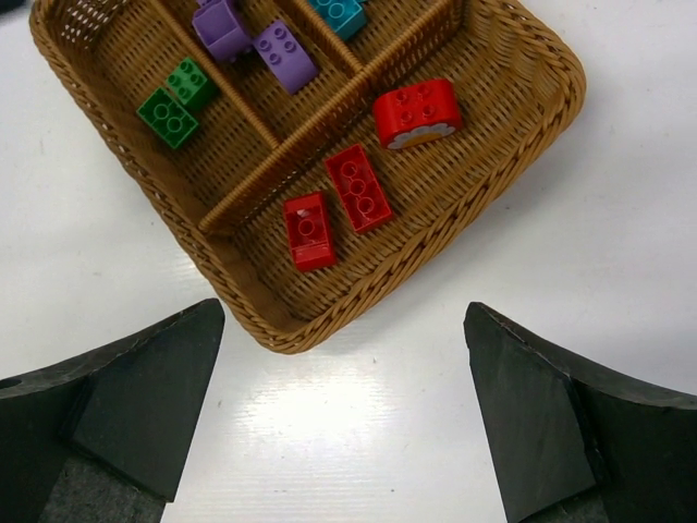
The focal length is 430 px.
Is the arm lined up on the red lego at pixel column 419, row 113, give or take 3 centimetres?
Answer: no
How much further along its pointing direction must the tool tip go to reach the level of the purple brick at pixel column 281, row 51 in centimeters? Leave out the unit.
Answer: 28.0
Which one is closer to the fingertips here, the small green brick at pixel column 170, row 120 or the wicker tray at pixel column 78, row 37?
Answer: small green brick
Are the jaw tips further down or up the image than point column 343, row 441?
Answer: up
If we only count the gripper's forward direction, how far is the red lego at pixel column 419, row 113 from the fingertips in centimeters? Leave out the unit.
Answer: 19.8
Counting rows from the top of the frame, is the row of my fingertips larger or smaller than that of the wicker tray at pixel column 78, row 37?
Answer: larger
